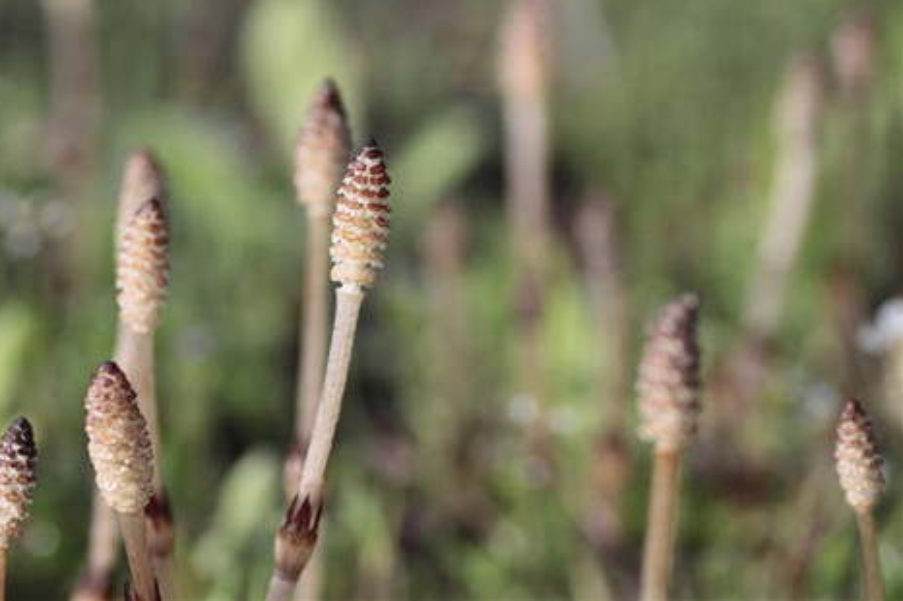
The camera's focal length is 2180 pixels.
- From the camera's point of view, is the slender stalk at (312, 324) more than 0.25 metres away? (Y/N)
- Y
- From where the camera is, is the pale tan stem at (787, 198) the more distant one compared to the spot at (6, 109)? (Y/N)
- N
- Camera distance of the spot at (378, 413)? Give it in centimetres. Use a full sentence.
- Relative to the camera, the spot at (378, 413) sits at a depth of 50.3 centimetres.
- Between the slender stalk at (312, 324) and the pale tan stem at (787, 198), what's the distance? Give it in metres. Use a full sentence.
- The direct distance between the slender stalk at (312, 324) and the pale tan stem at (787, 198) works out to 0.166 metres.
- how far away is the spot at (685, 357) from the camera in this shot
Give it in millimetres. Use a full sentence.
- The camera is separated from the spot at (685, 357) by 309 millimetres.
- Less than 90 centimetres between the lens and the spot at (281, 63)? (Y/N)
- Y
